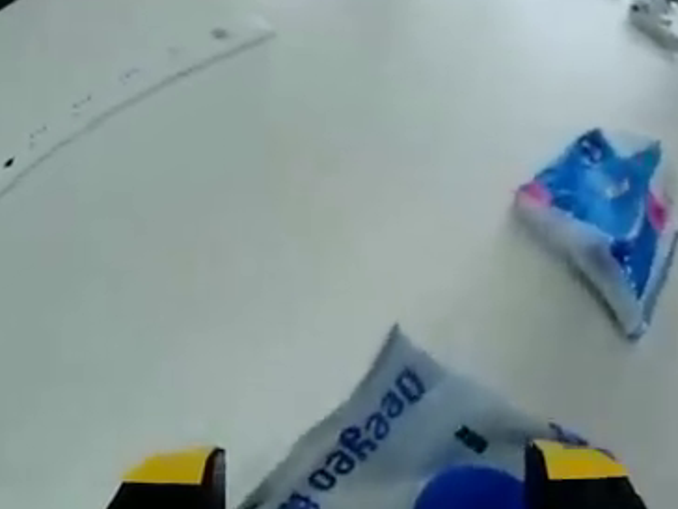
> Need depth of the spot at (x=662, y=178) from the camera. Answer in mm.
248
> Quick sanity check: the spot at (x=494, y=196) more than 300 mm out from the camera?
no
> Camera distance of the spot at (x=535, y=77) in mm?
292
